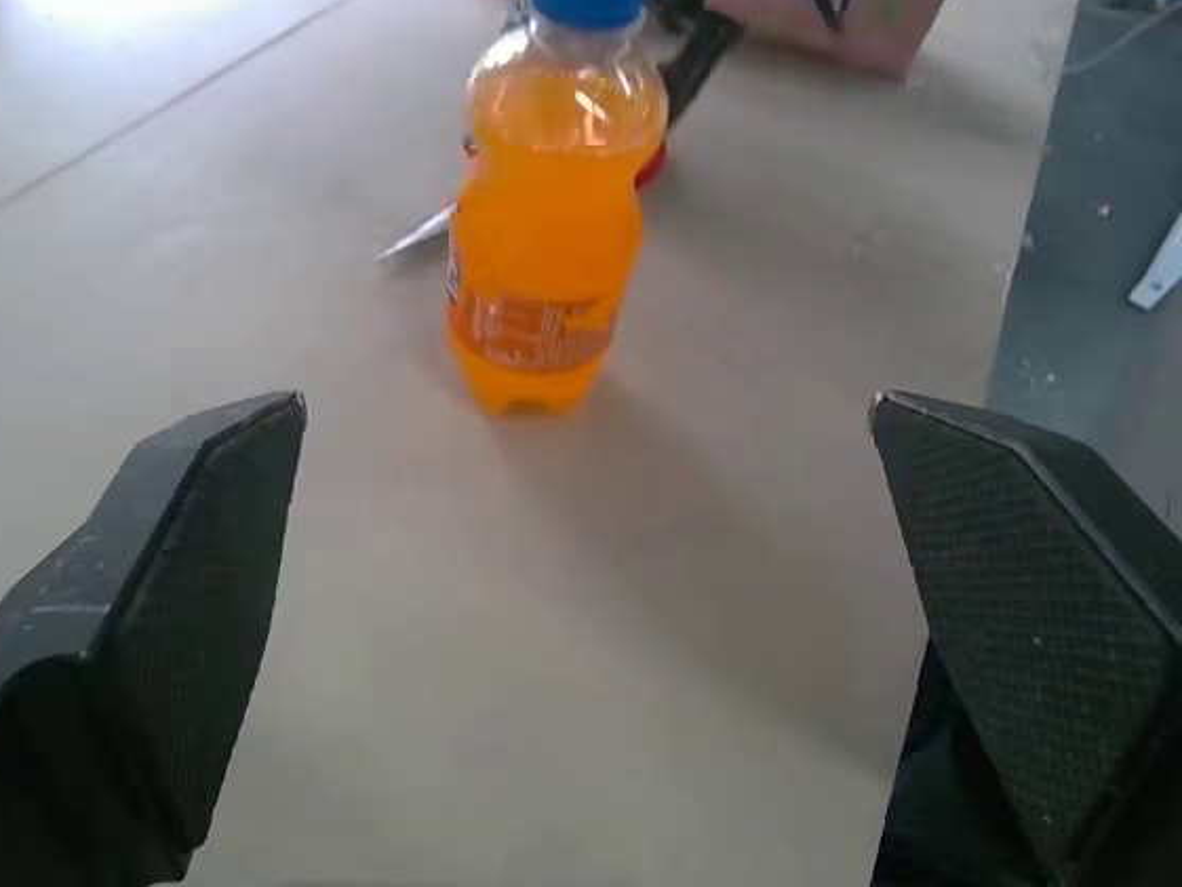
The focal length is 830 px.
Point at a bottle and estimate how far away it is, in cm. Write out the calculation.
Pixel: (565, 97)
Edges: (474, 159), (633, 179)
Apparent size = √((633 - 474)² + (179 - 159)²) = 160 px
Actual size ≈ 4.5 cm
Depth = focal length × actual size / apparent size = 830 × 4.5 / 160 = 23.3 cm
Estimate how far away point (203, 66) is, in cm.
41.9
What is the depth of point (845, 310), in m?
0.345
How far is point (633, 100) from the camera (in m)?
0.218
